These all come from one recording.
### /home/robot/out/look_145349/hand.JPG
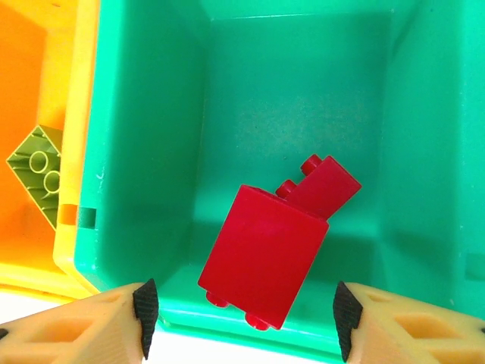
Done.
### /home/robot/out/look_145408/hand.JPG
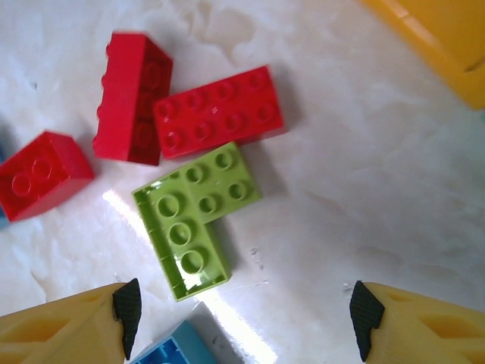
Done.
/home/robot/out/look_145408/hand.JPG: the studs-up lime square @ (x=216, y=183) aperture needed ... 1.2 inches
